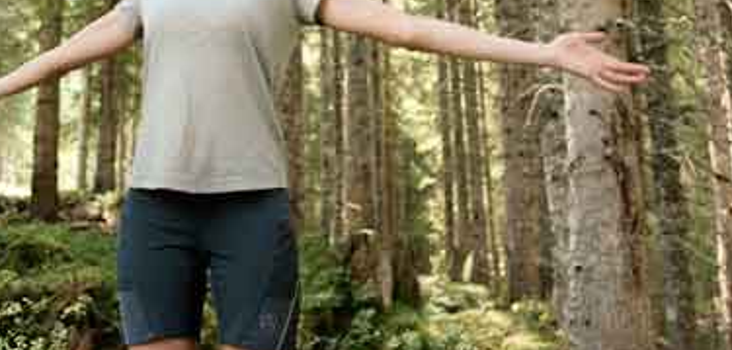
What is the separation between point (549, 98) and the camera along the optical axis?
8493mm

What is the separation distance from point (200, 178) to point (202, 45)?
16.3 inches

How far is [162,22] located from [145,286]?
838 millimetres

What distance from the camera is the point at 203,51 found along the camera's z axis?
105 inches

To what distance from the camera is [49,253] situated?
9.11 m

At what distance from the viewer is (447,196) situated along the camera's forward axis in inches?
1037

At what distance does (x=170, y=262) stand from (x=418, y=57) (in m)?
27.1

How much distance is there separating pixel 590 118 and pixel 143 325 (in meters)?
4.70

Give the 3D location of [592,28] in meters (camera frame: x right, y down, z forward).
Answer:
(1.58, -1.04, 6.58)

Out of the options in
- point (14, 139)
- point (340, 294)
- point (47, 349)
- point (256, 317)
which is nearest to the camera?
point (256, 317)

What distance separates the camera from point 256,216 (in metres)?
2.62

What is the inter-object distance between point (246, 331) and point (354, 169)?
12322 mm

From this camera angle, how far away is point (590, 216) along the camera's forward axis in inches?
263

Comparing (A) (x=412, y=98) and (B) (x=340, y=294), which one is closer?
(B) (x=340, y=294)

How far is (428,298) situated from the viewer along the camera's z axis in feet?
51.0

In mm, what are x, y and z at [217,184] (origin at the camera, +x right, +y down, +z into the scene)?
(-446, 29, 2589)

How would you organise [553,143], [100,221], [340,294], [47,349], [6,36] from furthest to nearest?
1. [6,36]
2. [100,221]
3. [340,294]
4. [553,143]
5. [47,349]

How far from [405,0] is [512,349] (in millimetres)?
20589

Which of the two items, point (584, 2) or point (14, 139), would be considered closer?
point (584, 2)

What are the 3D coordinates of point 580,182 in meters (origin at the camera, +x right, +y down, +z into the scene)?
(1.54, 0.06, 6.73)

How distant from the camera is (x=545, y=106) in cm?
872

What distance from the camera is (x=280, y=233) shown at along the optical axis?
2.63 metres

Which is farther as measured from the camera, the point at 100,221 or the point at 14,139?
the point at 14,139
